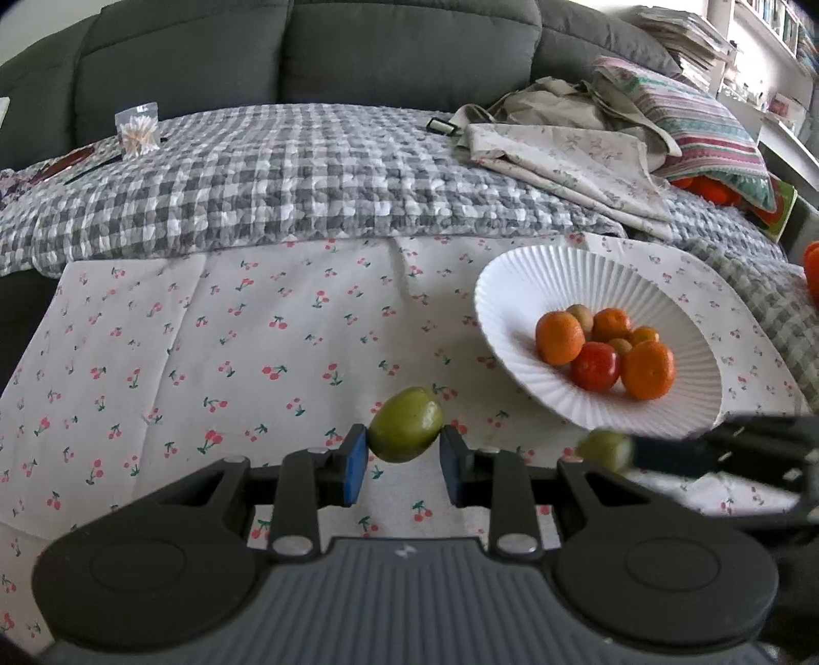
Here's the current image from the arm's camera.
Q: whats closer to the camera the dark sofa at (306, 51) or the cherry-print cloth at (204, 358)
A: The cherry-print cloth.
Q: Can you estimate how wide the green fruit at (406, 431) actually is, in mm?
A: 32 mm.
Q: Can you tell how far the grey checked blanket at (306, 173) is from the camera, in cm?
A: 36.1 cm.
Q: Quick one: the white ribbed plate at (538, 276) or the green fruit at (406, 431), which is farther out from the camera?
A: The white ribbed plate.
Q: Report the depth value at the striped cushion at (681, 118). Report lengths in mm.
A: 471 mm.
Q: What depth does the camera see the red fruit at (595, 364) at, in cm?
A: 23.6 cm.
